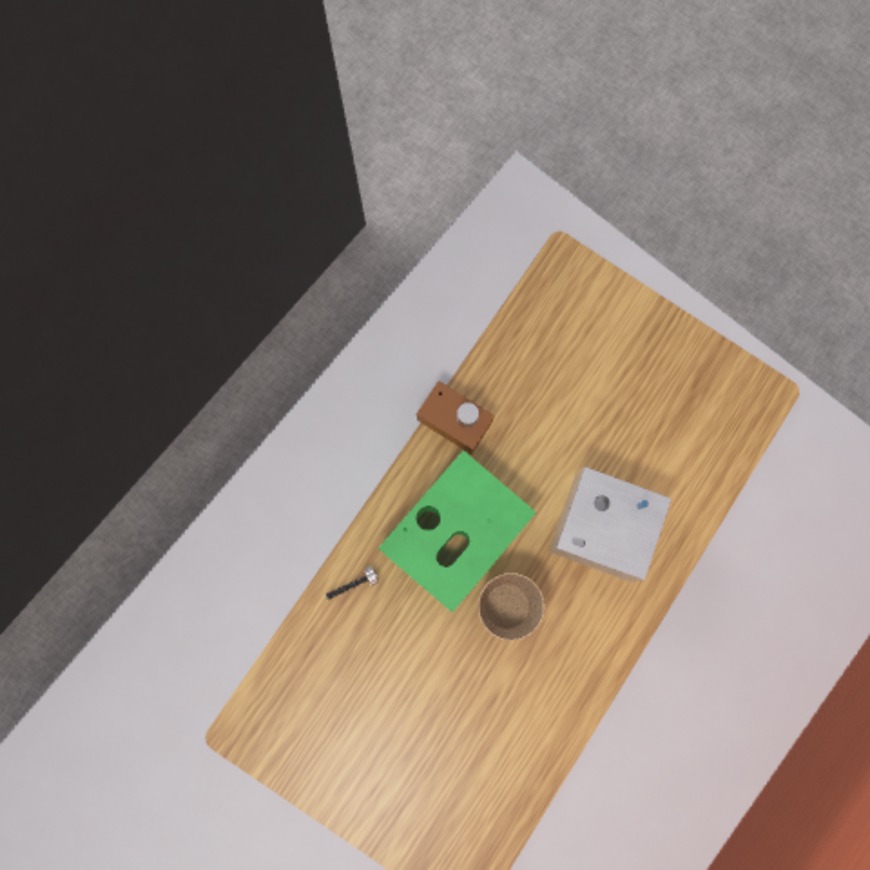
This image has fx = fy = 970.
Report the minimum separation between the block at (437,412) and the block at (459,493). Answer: 9 millimetres
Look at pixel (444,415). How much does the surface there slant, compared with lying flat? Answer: 1°
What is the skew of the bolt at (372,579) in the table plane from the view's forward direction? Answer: 67°
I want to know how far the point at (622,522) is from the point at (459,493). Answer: 162 millimetres
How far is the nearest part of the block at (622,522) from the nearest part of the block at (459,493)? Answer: 28 millimetres
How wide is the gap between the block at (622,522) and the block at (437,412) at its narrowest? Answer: 103 millimetres
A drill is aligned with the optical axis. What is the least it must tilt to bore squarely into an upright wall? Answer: 80°
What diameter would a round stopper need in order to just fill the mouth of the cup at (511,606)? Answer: 61 millimetres
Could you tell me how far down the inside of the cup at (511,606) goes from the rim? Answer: 61 millimetres
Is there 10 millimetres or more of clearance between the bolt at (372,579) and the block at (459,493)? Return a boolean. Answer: true
